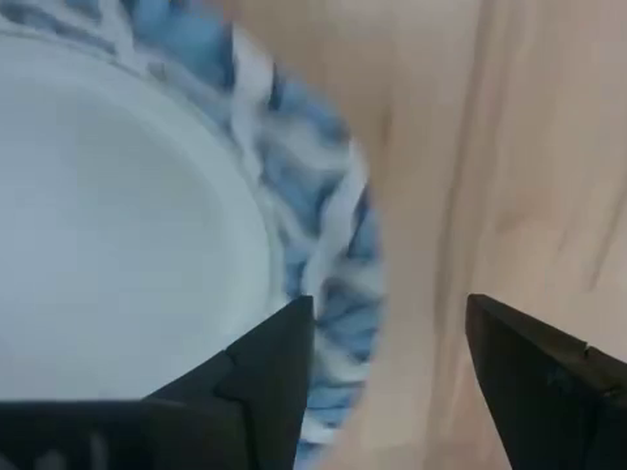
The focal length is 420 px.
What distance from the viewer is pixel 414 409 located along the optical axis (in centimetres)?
19.3

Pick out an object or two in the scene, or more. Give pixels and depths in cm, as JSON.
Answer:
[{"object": "bowl", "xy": [127, 208], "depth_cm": 13.4}]

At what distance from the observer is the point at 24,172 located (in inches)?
4.98

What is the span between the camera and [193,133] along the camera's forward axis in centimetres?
12.4

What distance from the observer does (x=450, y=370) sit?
0.184 meters

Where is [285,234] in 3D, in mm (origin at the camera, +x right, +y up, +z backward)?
(-8, 0, -136)

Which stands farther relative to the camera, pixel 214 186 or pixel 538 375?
pixel 214 186

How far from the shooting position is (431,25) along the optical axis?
0.123 meters

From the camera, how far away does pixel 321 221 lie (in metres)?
0.130

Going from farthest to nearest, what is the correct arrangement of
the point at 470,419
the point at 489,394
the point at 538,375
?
the point at 470,419, the point at 489,394, the point at 538,375

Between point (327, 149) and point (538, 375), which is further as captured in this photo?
point (327, 149)

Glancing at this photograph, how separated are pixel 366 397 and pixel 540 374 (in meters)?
0.128

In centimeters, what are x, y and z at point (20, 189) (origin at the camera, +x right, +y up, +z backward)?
(-8.4, 1.3, -12.9)

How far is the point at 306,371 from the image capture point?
0.092 meters

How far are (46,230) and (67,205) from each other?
11 millimetres

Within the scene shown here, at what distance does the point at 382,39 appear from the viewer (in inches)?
4.86

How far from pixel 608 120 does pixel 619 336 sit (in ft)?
0.355

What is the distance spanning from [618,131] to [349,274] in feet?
0.361
